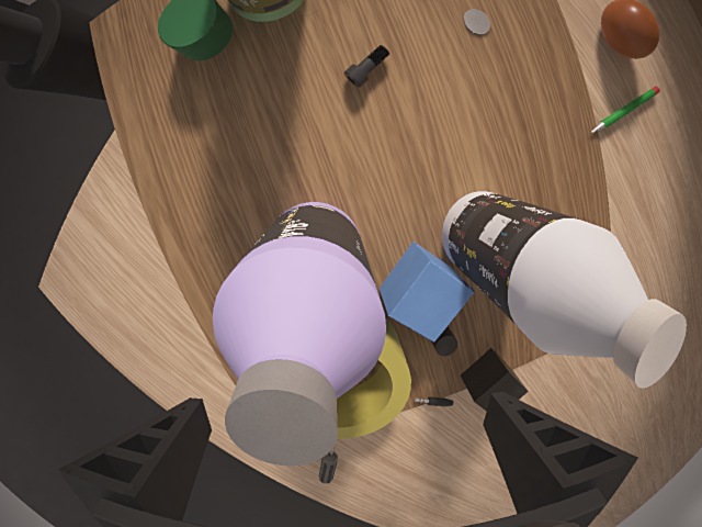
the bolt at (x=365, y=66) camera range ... 192 millimeters.
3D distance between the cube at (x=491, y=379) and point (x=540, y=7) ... 316 millimeters.
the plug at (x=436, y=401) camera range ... 285 millimeters.
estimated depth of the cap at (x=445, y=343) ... 244 millimeters.
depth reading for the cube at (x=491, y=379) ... 251 millimeters.
